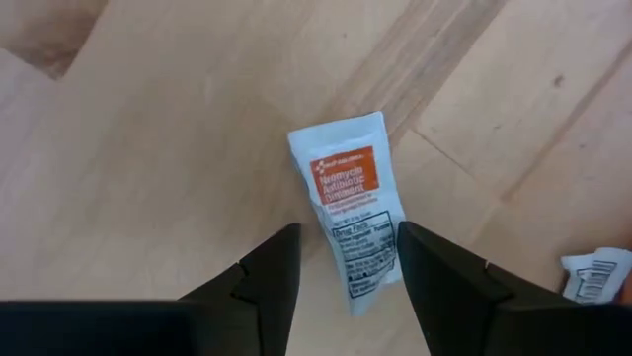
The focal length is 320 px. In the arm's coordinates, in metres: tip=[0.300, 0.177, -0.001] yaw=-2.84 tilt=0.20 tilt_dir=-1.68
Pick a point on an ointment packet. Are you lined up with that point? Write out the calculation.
Ointment packet: at (351, 202)
Going straight down, the gripper lands at: (347, 233)
Offset right in the picture ≈ 0.000 m
Offset up in the picture ≈ 0.011 m
Picture right, in the arm's axes = (cos(yaw), sin(yaw)) = (cos(-2.84), sin(-2.84)) = (-0.955, -0.297)
Picture up, in the arm's axes = (-sin(yaw), cos(yaw)) = (0.297, -0.955)
Move = offset right * picture right + offset up * picture up = 0.000 * (-0.955, -0.297) + 0.011 * (0.297, -0.955) = (0.003, -0.011) m
New position = tip + move = (0.300, 0.177) + (0.003, -0.011) = (0.303, 0.166) m
Distance to move = sqrt(0.003^2 + (-0.011)^2) = 0.011 m
Lined up (within 0.02 m)? 0.011 < 0.02, so yes
